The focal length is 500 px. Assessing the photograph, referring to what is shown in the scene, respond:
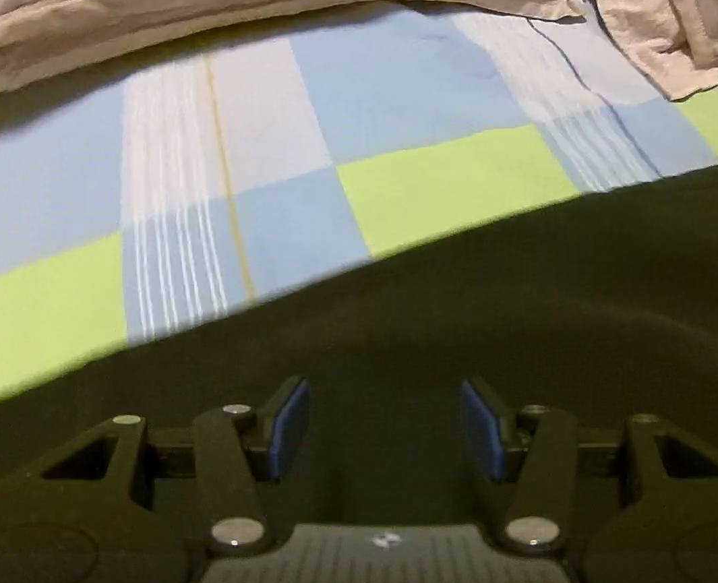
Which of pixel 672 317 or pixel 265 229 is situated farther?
pixel 265 229

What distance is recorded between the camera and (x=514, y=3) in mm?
374

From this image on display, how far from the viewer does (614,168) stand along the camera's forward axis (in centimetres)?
28.7

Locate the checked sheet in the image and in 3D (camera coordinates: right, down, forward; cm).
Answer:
(410, 104), at (3.3, -12.3, 31.6)

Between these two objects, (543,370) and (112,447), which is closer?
(112,447)

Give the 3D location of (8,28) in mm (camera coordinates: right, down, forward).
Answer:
(-270, -194, 275)

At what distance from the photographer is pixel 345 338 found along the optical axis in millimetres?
230

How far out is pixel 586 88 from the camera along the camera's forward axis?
1.067 ft

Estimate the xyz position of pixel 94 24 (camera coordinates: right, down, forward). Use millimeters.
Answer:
(-208, -202, 310)

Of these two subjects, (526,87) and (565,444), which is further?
(526,87)

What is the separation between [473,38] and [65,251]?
0.329 metres

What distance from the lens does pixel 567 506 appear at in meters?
0.065

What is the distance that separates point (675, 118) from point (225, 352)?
0.350m

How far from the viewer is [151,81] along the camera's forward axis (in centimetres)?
34.3

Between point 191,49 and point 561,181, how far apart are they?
298 millimetres

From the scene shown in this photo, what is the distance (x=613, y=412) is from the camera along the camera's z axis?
192 mm

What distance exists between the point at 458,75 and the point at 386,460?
0.871ft

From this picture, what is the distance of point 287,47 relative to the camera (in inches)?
13.83
